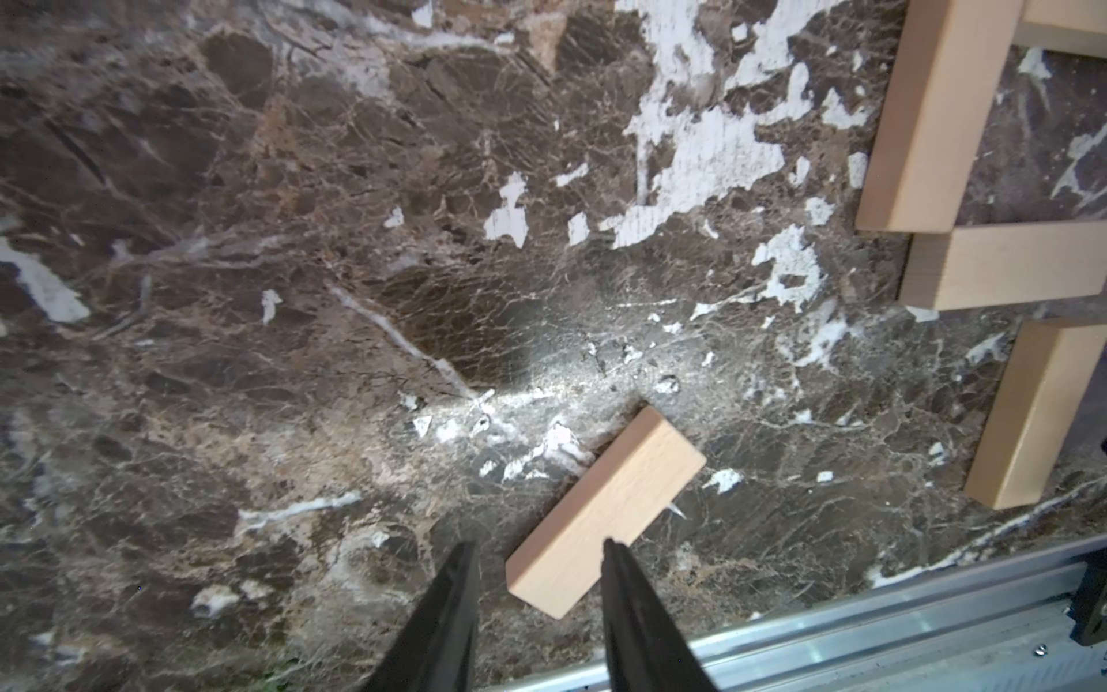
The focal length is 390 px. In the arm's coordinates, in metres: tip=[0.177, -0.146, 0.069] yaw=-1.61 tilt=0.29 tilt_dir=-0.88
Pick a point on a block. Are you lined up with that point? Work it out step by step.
Block: at (651, 462)
Where the gripper would land: (509, 440)
Error right in the picture ~ 0.052 m
Error up in the picture ~ -0.007 m
Picture right, in the arm's axes = (cos(yaw), sin(yaw)) = (cos(-1.61), sin(-1.61)) = (-0.039, -0.999)
Picture up, in the arm's axes = (-sin(yaw), cos(yaw)) = (0.999, -0.039)
Move = error right * picture right + error up * picture up = 0.052 * (-0.039, -0.999) + (-0.007) * (0.999, -0.039) = (-0.009, -0.052) m
Goal = tip + move = (0.177, -0.146) + (-0.009, -0.052) = (0.168, -0.198) m
Distance to move = sqrt((-0.009)**2 + (-0.052)**2) = 0.053 m
Lined up (within 0.02 m)? 0.053 >= 0.02, so no
